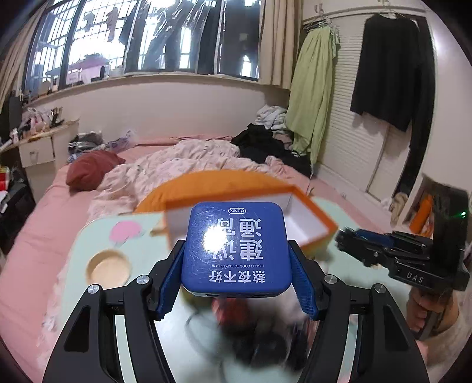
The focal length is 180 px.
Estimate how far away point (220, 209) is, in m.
0.125
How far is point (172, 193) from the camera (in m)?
0.352
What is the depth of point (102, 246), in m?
0.232
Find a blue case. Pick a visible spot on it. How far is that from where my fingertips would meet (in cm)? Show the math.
Where the fingertips would meet: pixel (234, 245), depth: about 13.1 cm
Blue case: pixel (236, 245), depth: about 10.6 cm
Ahead = object depth - fingertip depth = 10.6 - 13.1 = -2.5 cm
Right of the fingertips: about 0.1 cm
Down from the fingertips: about -0.7 cm
Distance = sqrt(ahead^2 + right^2 + down^2) = sqrt((-2.5)^2 + 0.1^2 + (-0.7)^2) = 2.6 cm
